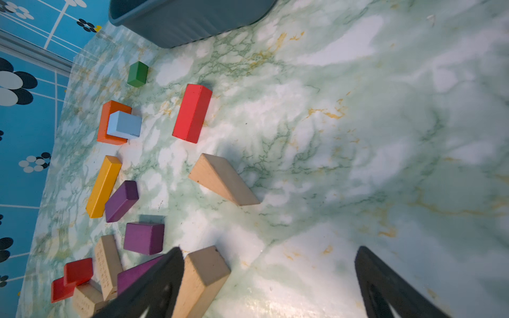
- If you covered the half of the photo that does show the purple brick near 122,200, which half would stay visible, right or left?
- Right.
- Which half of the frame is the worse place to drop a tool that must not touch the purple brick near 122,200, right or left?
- Left.
